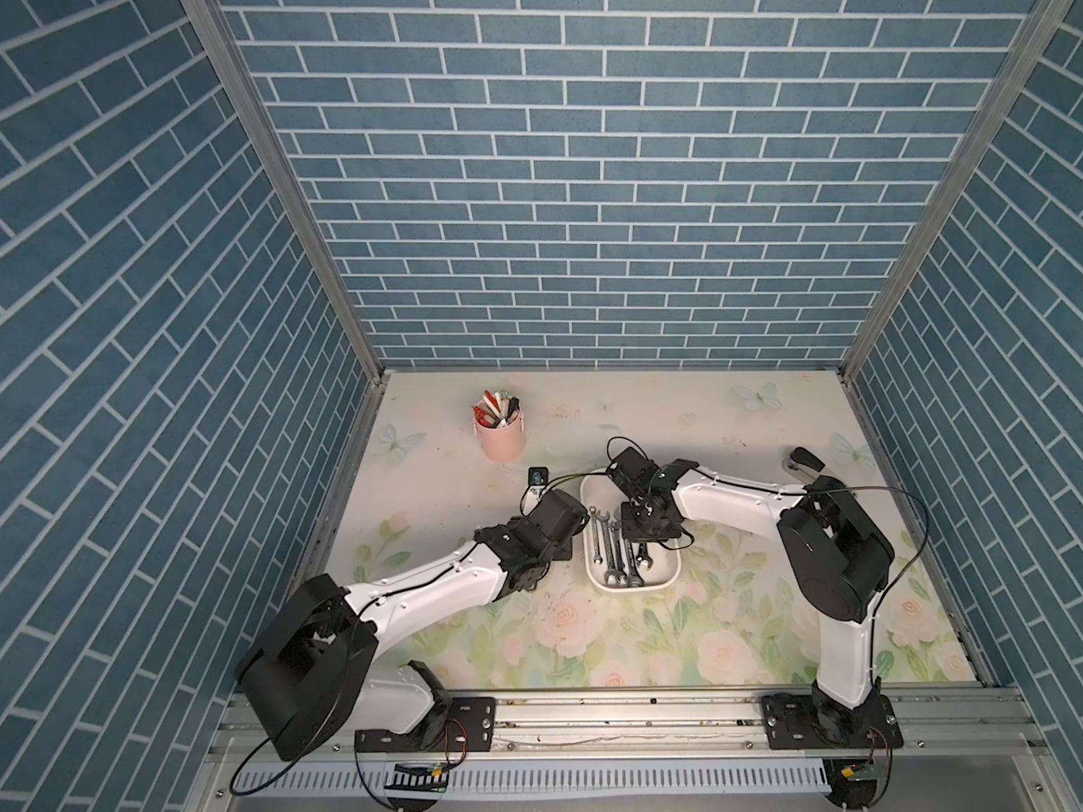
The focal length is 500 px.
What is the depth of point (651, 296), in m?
1.101
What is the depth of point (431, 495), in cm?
101.1
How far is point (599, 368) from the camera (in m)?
1.277
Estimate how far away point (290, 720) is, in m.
0.414
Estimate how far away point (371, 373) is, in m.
1.240
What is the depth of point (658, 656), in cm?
82.3
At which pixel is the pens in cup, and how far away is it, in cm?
(498, 409), 103.2 cm
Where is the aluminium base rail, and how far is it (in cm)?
(635, 719), 76.6 cm
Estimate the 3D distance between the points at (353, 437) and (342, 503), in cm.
19.9
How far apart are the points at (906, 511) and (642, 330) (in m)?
0.688
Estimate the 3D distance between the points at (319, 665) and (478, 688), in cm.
44.1
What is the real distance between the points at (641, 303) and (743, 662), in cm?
73.2
